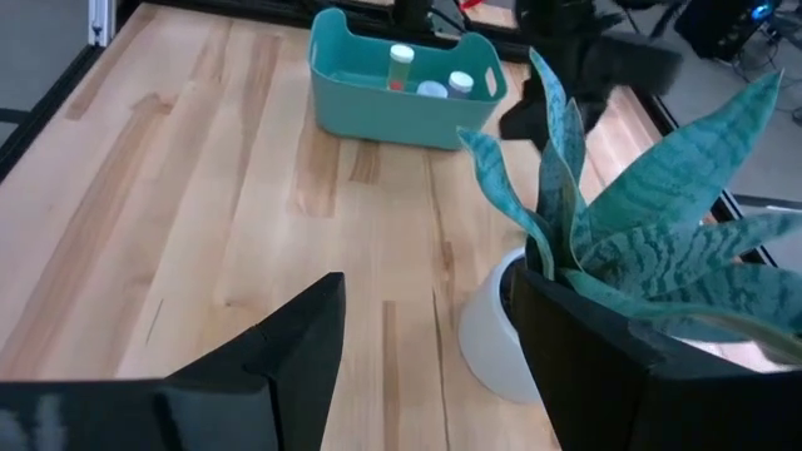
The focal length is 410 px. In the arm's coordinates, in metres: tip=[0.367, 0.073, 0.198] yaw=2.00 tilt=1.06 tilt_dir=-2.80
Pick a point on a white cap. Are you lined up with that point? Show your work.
White cap: at (402, 54)
Going straight down, the gripper lands: below the image
Gap right in the image ≈ 0.015 m
Gap up in the image ≈ 0.382 m
Image right, in the arm's axes = (cos(yaw), sin(yaw)) = (cos(2.00), sin(2.00)) = (-0.416, 0.909)
Image up, in the arm's axes = (-sin(yaw), cos(yaw)) = (-0.909, -0.416)
Move = gap right × image right + gap up × image up = 0.015 × (-0.416, 0.909) + 0.382 × (-0.909, -0.416) = (-0.353, -0.145) m
Goal = tip + move = (0.367, 0.073) + (-0.353, -0.145) = (0.014, -0.072) m
Length of the move = √((-0.353)² + (-0.145)²) = 0.382 m
Lined up (within 0.02 m)? 0.382 ≥ 0.02, so no
